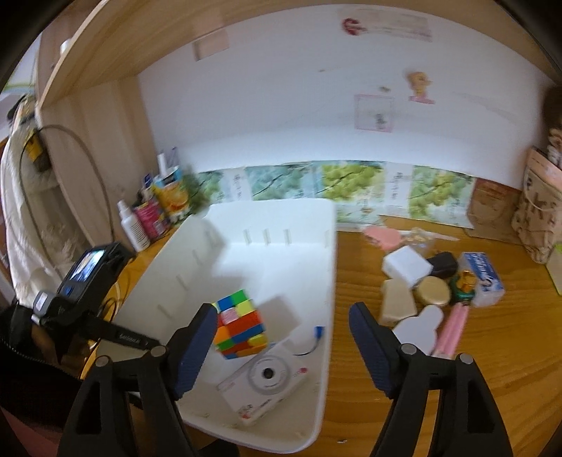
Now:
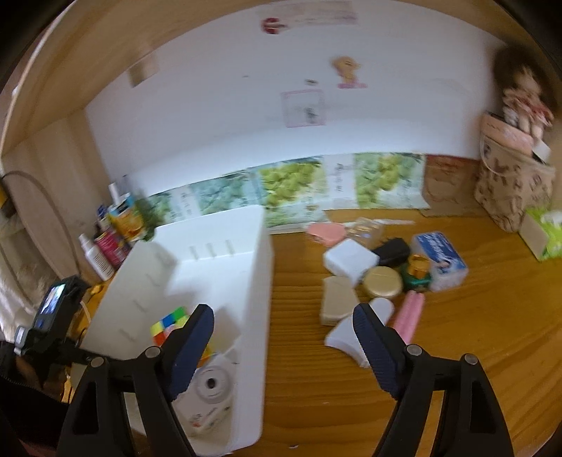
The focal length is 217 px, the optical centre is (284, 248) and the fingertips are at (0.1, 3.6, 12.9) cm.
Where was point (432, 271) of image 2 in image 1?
[477, 287]
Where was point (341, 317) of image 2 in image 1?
[399, 320]
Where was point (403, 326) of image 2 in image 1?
[451, 334]
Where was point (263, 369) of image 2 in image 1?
[327, 363]
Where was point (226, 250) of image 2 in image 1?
[283, 239]
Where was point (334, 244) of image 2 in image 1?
[393, 249]
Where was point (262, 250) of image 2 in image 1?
[331, 245]
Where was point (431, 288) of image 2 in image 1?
[472, 303]
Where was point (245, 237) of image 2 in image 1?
[308, 229]
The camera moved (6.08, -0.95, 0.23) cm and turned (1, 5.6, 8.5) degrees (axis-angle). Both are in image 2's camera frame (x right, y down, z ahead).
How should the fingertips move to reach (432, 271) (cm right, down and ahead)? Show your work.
In image 1: (477, 287)
Lens distortion: too large to triangulate
Estimated depth ≈ 23.2 cm
Right of the camera ≈ 19.2 cm
Down from the camera ≈ 3.0 cm
From the fingertips = (right, down, depth) - fingertips = (19.2, 3.0, 23.2) - (0.1, 3.6, 12.9) = (19.1, -0.6, 10.3) cm
Is that point where the fingertips would close? no
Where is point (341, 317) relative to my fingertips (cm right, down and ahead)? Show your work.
In image 1: (399, 320)
Lens distortion: too large to triangulate
Estimated depth ≈ 22.8 cm
Right of the camera ≈ 6.4 cm
Down from the camera ≈ 7.8 cm
From the fingertips = (right, down, depth) - fingertips = (6.4, 7.8, 22.8) - (0.1, 3.6, 12.9) = (6.3, 4.2, 9.9) cm
Is that point where the fingertips would close? no
